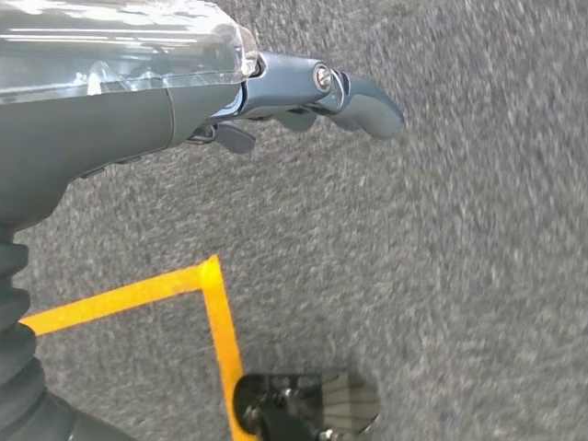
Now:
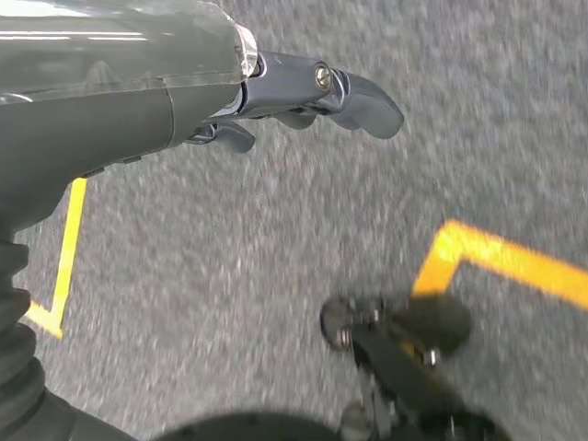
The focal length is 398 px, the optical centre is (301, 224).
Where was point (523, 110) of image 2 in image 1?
[446, 252]
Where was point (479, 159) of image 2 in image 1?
[405, 287]
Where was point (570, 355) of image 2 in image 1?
out of view
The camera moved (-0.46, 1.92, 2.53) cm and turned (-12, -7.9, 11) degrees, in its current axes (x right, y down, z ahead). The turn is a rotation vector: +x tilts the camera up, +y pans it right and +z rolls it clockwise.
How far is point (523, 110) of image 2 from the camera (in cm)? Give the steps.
In image 1: (446, 252)
Lens distortion: small
Corrected for the turn = (446, 252) rotated by (12, 7.9, -11) degrees = (509, 132)
Disparity in y = 132 − 110 = 22 px
Pixels from centre = 132 − 224 = -92 px
Depth = (focal length × move down − pixels from centre × move ahead) / disparity = (398 × 1.92 − (-92) × 2.53) / 22 = (764.16 − (-232.76)) / 22 = 996.92 / 22 = 45.3 cm
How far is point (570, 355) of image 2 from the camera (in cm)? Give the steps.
In image 1: out of view, so can't triangulate
Depth by eye ≈ 46.3 cm
